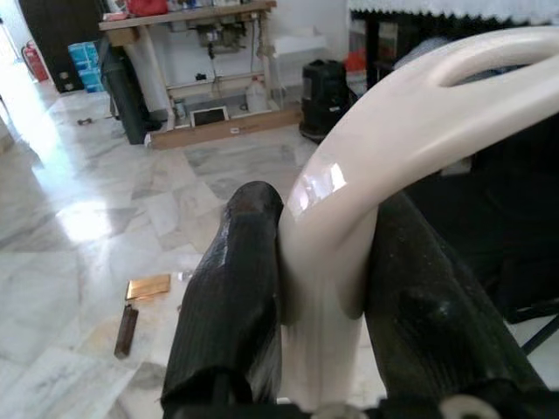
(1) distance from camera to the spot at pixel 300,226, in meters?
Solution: 0.067 meters.
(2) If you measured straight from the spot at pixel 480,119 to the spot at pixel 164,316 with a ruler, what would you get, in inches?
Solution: 44.0 inches.
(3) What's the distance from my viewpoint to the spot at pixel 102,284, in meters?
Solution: 1.221 meters.
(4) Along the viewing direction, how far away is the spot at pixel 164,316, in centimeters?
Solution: 106.5 centimeters.
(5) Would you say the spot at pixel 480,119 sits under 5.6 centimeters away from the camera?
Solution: No.
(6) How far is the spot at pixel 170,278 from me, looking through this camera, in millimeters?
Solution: 1202 millimeters.
